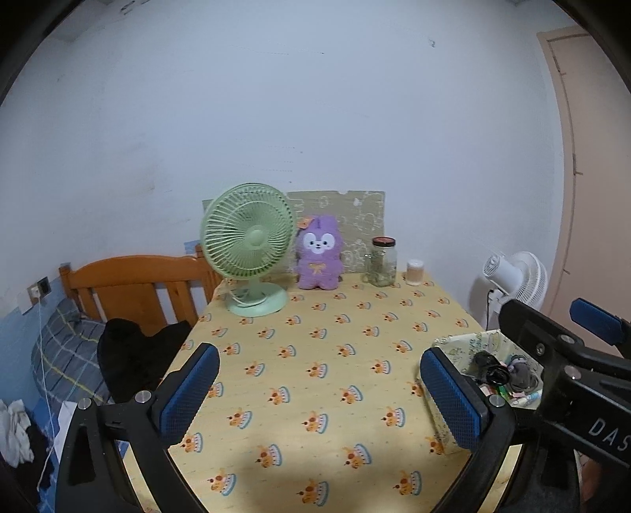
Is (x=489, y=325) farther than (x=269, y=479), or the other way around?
(x=489, y=325)

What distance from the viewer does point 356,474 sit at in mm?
231

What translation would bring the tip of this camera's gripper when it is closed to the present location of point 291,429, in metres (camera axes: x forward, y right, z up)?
(0.175, -0.040, -0.191)

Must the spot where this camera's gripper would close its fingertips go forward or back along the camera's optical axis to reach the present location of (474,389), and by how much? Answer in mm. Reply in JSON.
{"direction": "back", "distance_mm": 60}

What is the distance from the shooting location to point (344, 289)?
735 millimetres

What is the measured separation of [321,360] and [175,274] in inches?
24.95

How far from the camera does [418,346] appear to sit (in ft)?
1.528

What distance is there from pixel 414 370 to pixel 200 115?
36.32 inches

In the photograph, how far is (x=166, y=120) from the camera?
0.584 m

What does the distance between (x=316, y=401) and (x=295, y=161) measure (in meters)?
0.657

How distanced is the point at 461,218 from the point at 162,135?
3.705ft

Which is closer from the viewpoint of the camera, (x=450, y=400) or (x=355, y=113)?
(x=450, y=400)

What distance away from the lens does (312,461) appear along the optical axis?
0.833ft

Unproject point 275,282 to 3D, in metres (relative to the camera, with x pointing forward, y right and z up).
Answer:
(0.783, -0.141, -0.020)

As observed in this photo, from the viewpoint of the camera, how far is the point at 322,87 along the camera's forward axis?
600mm

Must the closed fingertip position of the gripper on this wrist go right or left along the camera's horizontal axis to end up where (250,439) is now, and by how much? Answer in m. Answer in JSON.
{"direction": "left", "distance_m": 0.099}

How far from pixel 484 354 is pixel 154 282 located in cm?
102.0

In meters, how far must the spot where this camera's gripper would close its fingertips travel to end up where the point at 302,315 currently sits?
0.479

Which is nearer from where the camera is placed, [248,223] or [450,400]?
[450,400]

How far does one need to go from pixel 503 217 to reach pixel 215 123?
115.6 centimetres

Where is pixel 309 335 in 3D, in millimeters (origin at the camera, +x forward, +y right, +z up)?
(527, -20, -130)

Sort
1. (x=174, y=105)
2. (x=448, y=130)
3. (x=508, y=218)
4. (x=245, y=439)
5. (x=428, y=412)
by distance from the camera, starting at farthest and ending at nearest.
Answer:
(x=508, y=218) > (x=448, y=130) > (x=174, y=105) > (x=428, y=412) > (x=245, y=439)

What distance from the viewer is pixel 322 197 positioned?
2.445ft

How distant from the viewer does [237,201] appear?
0.457 meters

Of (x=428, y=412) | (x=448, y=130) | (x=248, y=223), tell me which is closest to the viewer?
(x=428, y=412)

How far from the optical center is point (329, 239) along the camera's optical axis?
0.718 m

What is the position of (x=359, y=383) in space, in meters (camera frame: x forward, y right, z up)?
(0.389, 0.070, -0.186)
